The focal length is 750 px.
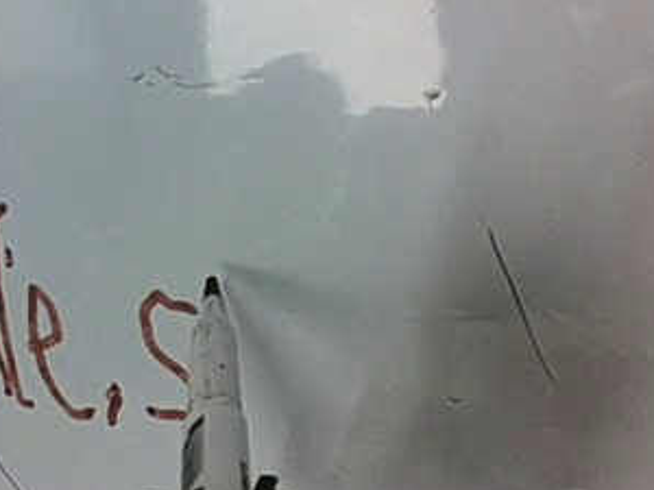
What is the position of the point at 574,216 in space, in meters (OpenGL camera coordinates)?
(0.044, 0.004, -0.130)

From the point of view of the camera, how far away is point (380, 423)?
0.504ft

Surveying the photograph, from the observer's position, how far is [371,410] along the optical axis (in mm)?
153

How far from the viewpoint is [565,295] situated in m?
0.136

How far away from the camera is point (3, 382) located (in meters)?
0.173

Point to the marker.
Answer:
(216,393)

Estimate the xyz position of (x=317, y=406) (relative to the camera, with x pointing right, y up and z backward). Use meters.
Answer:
(-0.002, -0.034, -0.155)

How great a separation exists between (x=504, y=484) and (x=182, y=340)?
7.5 centimetres

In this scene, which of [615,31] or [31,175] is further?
[31,175]

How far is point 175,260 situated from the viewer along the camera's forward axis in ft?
0.493

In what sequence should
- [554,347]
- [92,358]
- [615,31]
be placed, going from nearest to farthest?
[615,31] < [554,347] < [92,358]

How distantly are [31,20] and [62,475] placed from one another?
11.5cm

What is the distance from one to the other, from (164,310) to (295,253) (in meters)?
0.032

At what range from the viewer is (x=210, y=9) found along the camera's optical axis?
0.424 feet

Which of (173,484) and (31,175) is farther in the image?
(173,484)

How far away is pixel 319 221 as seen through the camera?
0.461ft

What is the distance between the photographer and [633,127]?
0.400 feet

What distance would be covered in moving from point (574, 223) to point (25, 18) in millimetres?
113

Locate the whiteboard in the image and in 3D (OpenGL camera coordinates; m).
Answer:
[578,177], at (0.044, 0.011, -0.127)
